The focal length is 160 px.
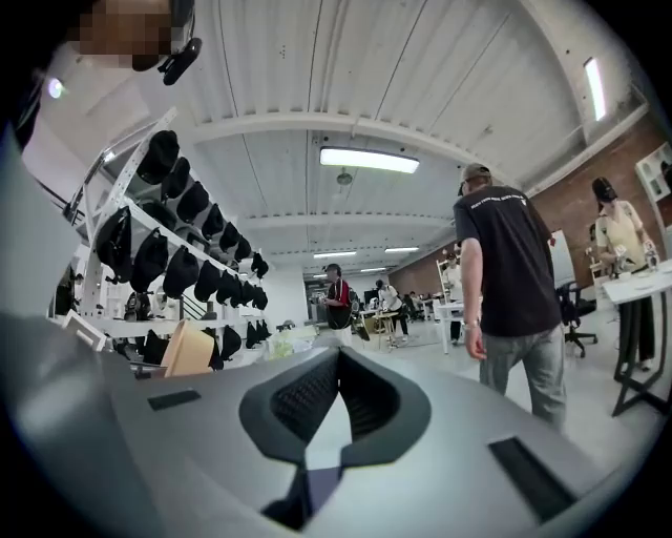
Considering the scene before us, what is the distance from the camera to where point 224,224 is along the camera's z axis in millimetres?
1102

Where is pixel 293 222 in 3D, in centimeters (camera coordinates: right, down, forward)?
(-89.6, -92.1, 291.6)

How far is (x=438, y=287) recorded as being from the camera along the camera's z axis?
4459 millimetres

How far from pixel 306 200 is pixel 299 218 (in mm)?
478

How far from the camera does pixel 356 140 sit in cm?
156.4

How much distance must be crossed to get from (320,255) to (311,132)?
296.5 cm

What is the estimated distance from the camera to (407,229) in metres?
4.060

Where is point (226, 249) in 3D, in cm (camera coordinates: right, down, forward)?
(-89.4, -16.1, 108.7)

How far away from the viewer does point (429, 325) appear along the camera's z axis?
415.6cm

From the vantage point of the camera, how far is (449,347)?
2.235 m

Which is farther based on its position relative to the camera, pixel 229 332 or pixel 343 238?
pixel 343 238

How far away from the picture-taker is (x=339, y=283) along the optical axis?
213.6 cm

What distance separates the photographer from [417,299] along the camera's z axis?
4969 mm

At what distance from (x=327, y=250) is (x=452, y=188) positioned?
137.06 inches

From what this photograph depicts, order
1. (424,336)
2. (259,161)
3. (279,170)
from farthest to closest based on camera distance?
(424,336), (279,170), (259,161)

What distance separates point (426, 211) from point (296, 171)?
9.738 ft
